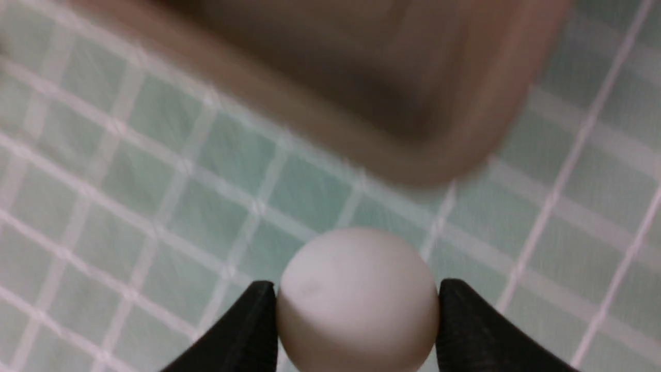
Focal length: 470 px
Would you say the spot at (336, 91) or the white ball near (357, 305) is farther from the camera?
The spot at (336, 91), by depth.

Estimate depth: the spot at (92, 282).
29.2 cm or so.

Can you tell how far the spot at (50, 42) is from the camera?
Somewhere near 28.3 cm.

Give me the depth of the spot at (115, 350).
29.2 cm, roughly.

